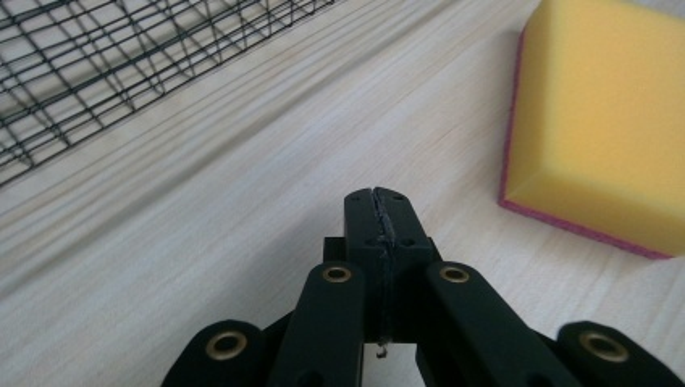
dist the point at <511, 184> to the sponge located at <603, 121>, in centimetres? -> approx 4.0 cm
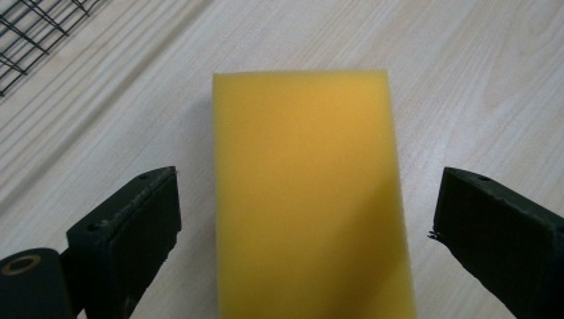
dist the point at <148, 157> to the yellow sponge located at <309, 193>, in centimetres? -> approx 7.8 cm
